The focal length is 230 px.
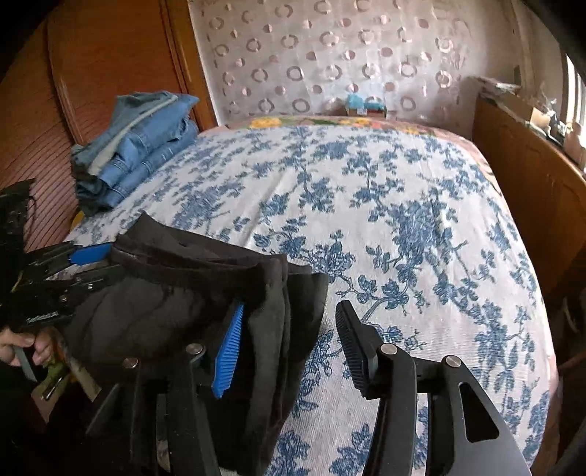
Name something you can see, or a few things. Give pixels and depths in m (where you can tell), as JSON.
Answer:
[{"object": "pants", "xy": [164, 304], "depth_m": 0.149}, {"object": "wooden wardrobe", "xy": [91, 73]}]

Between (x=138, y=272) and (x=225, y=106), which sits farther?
(x=225, y=106)

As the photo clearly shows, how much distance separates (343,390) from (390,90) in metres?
1.958

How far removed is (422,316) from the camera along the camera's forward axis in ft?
0.403

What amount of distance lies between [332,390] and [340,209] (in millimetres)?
157

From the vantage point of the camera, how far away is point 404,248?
164 mm

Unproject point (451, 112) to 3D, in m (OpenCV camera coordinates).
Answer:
(1.266, -1.105, 1.224)

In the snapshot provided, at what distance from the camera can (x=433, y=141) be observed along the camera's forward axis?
29.7cm

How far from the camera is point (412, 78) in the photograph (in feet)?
3.837

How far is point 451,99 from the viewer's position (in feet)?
3.760

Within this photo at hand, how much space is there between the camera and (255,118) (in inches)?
48.26

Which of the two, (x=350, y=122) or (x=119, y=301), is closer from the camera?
(x=119, y=301)

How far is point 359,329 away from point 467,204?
8.34 inches

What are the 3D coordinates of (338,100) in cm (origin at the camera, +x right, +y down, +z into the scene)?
(37.2, -123.8, 153.6)

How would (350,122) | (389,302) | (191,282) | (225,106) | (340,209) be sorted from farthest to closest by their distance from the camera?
(225,106)
(350,122)
(340,209)
(191,282)
(389,302)

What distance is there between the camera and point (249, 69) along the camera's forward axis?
4.806 ft

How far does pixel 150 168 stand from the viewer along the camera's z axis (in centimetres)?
32.6
